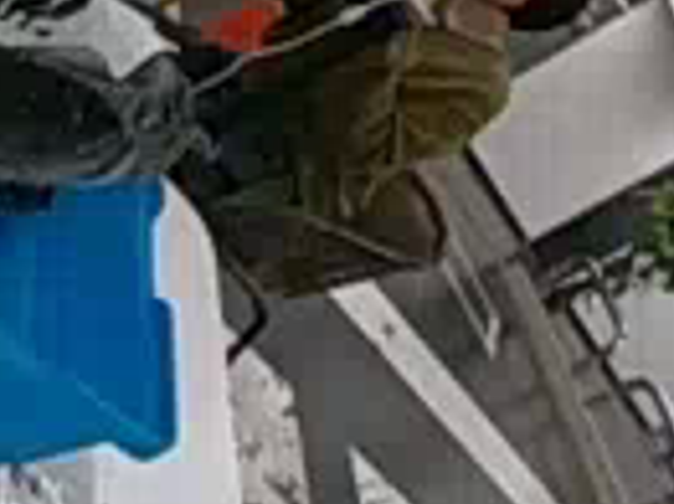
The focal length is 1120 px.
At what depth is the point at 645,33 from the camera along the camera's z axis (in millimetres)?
7242

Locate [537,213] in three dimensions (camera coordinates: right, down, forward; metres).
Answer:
(1.366, -0.261, 7.450)

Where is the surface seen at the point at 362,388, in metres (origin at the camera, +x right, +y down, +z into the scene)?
(0.102, 0.470, 3.897)

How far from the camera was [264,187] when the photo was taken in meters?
2.04

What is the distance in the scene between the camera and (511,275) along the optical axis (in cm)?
756.4

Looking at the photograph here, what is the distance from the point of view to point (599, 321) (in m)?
7.52

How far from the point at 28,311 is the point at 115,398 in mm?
103

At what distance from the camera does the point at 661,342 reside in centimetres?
746.9

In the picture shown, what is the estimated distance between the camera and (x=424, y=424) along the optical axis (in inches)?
173.48

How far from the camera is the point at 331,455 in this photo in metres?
3.24

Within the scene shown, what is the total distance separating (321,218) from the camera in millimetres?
2055

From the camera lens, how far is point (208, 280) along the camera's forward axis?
2.961ft

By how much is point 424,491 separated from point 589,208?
12.876 feet

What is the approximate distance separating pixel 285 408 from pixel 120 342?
258.2 cm

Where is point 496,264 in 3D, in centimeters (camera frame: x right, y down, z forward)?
(110.0, 8.8, 755.2)

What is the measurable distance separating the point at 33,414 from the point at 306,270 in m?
1.66

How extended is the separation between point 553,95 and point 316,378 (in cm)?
436.9
